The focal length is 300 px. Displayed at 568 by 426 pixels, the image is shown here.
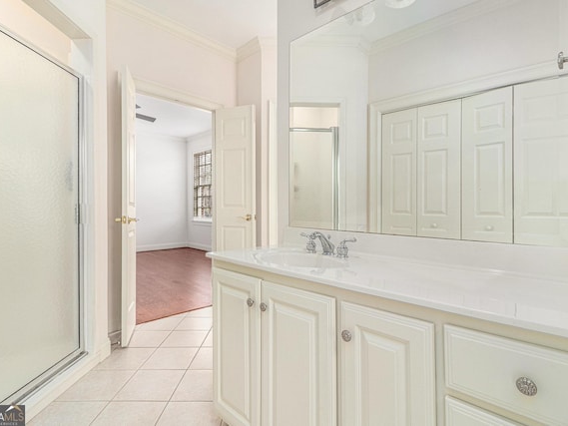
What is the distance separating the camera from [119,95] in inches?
98.4

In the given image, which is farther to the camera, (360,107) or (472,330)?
(360,107)

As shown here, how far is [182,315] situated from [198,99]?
225cm

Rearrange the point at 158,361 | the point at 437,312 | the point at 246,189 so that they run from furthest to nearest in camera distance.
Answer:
the point at 246,189 > the point at 158,361 > the point at 437,312

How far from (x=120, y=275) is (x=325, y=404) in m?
2.12

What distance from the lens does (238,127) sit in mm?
3305

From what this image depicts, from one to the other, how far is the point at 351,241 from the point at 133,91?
226 centimetres

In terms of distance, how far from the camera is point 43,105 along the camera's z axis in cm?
174

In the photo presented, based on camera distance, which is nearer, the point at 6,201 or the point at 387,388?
the point at 387,388

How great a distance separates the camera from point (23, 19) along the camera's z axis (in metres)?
2.07

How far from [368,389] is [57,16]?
2.41m

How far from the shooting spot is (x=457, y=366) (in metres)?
0.73

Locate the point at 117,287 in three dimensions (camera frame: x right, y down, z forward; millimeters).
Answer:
(-1377, 619, 2471)

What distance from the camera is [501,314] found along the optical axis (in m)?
0.66

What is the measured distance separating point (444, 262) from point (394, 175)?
45cm

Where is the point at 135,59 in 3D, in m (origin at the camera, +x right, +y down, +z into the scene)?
(-1.33, -1.38, 2.68)

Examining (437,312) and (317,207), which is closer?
(437,312)

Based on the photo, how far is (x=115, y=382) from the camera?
1.85 meters

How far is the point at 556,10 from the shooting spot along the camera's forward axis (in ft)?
3.31

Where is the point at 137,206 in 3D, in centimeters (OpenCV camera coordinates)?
(-333, -16, 679)

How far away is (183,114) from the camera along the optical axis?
556 cm

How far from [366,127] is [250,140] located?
190 centimetres

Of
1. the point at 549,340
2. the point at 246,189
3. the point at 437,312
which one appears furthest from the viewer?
the point at 246,189
